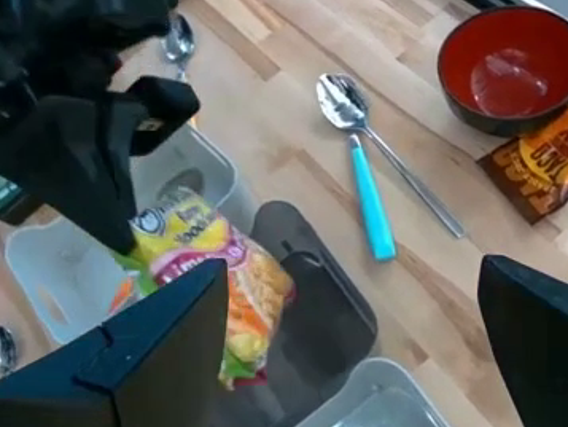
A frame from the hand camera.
Input: Guess how far the spot at pixel <446, 246> is from the lens. Measure in centimetres.
Output: 42.3 cm
Input: Depth order question: does the spot at pixel <358, 301> come after the spot at pixel <177, 214> going away from the camera? (yes/no)
Output: yes
Input: Which is the far one, the spot at pixel <164, 88> or the spot at pixel <330, 179>?
Output: the spot at pixel <330, 179>
Input: I'd like the distance from the camera to the spot at pixel <484, 270>. Measure in centimetres.
Output: 10.4 cm
